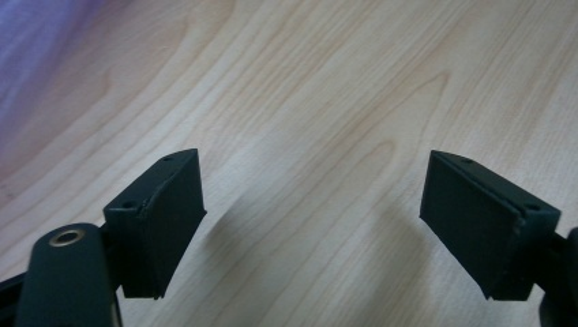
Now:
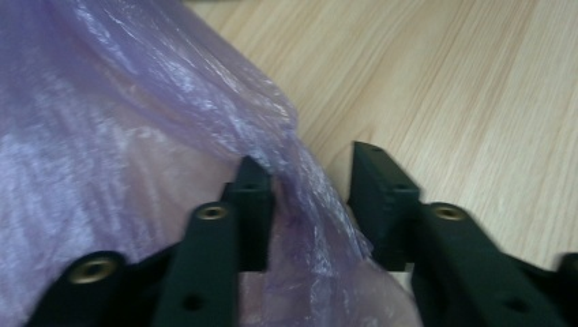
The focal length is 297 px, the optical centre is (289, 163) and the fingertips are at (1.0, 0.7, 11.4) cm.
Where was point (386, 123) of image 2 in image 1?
[458, 71]
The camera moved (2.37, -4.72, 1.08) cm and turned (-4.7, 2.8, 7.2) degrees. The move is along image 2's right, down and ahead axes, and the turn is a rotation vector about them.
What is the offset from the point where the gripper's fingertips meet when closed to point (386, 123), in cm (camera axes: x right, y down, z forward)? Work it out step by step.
Match in image 1: (458, 71)
Lens distortion: small
Corrected for the turn = (458, 71) rotated by (4.7, -2.8, -7.2) degrees = (430, 26)
Disparity in y = 26 − 123 = -97 px
Pixels from centre = 26 − 163 = -137 px
Depth = (focal length × move down − pixels from centre × move ahead) ÷ disparity = (297 × (-4.72) − (-137) × 1.08) ÷ (-97) = (-1401.84 − (-147.96)) ÷ (-97) = -1253.88 ÷ (-97) = 12.9 cm
Right of the camera = (x − centre x) × depth ÷ focal length = (386 − 289) × 12.9 ÷ 297 = 4.2 cm
Down from the camera = (y − centre y) × depth ÷ focal length = (123 − 163) × 12.9 ÷ 297 = -1.7 cm
From the fingertips = (right, down, depth) − fingertips = (4.2, -1.7, 12.9) − (1.0, 0.7, 11.4) = (3.2, -2.4, 1.5) cm
Between the fingers? no
